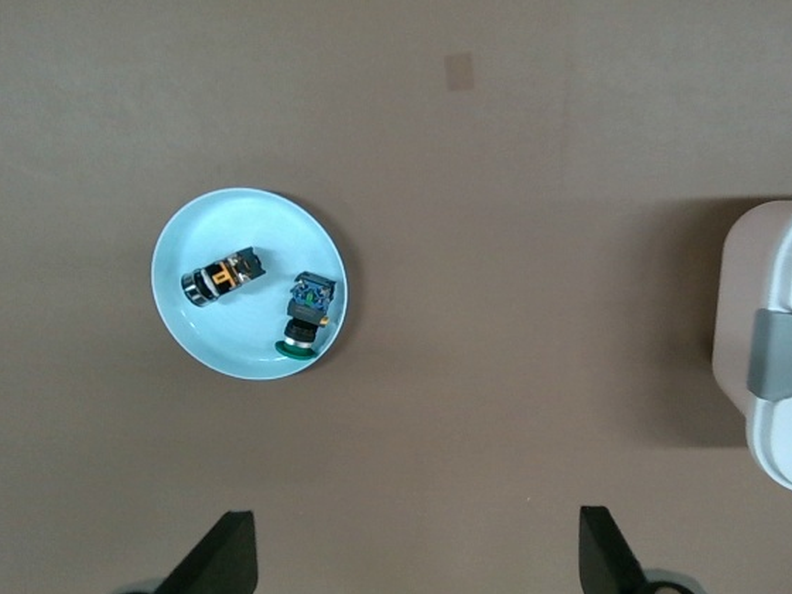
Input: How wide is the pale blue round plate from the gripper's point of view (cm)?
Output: ~18.3 cm
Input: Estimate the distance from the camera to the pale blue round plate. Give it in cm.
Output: ~54.2 cm
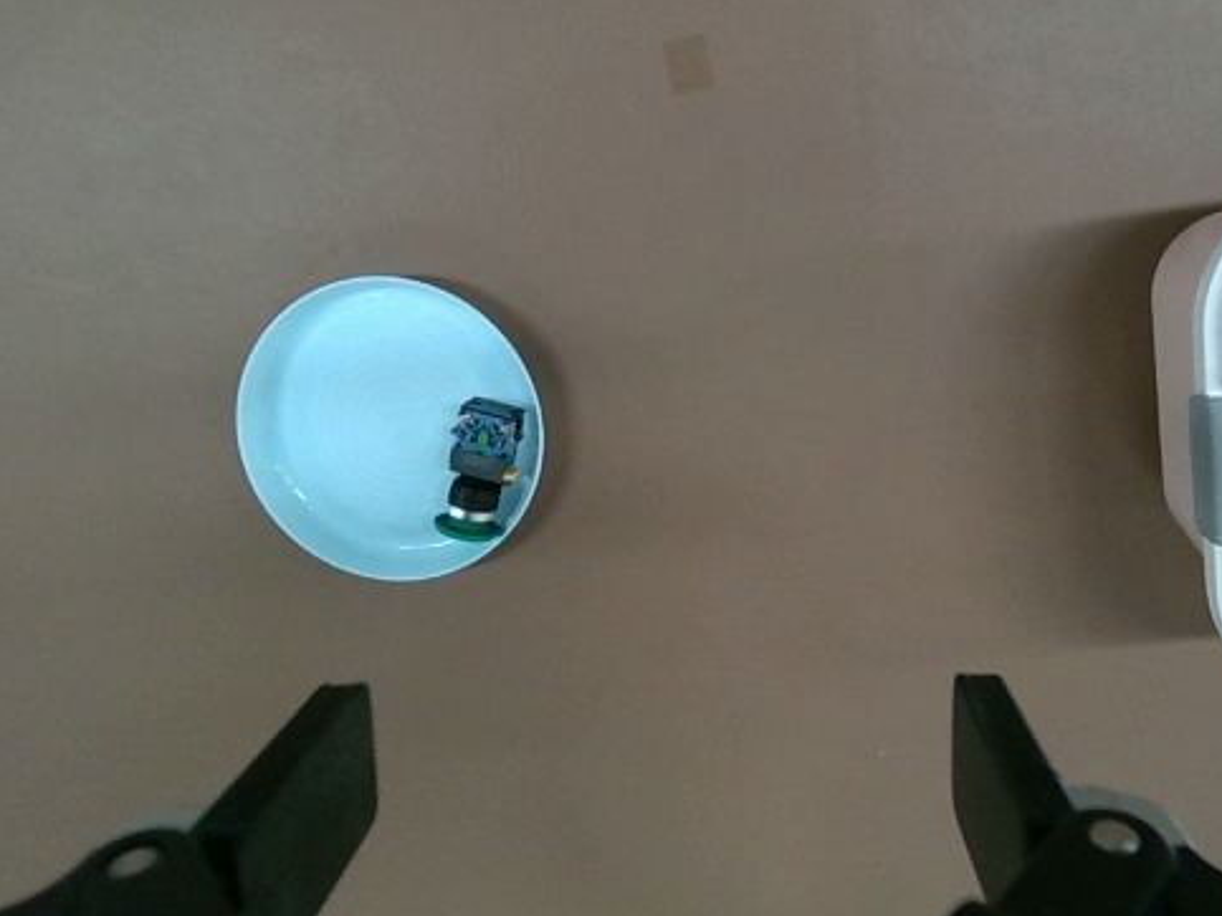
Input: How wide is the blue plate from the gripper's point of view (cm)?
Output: ~18.4 cm
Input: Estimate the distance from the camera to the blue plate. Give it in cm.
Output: ~58.8 cm
